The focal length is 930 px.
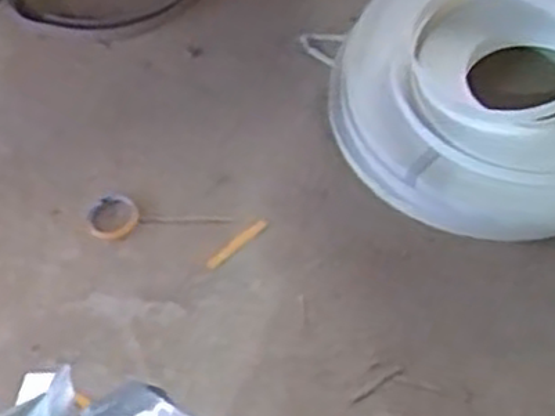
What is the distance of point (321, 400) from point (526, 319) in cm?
23.7

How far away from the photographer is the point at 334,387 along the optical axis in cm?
93.4

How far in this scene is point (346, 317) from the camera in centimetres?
97.7

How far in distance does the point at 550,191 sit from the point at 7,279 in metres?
0.589

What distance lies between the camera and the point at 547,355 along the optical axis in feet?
3.150

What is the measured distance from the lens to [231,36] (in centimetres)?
121.1

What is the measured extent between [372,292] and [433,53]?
11.03 inches

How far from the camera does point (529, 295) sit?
100.3 centimetres

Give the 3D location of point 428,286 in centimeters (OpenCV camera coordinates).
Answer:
(16.3, 8.5, 100.8)

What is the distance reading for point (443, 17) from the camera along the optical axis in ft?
3.706

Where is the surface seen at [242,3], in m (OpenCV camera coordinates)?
(-0.046, -0.273, 1.243)

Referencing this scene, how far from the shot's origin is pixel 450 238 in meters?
1.044

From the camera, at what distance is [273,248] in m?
1.018

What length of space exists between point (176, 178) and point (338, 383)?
31.1cm

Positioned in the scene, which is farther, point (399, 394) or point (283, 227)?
point (283, 227)

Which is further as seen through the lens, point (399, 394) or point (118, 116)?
point (118, 116)

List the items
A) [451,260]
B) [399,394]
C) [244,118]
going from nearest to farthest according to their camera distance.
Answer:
[399,394]
[451,260]
[244,118]

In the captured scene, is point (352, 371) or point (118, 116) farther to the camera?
point (118, 116)

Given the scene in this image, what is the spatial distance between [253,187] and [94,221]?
0.186m

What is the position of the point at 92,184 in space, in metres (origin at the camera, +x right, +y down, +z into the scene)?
(-0.214, -0.027, 1.068)

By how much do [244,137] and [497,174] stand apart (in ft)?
0.997

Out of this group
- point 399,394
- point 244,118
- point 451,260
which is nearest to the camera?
point 399,394

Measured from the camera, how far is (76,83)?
1.173m
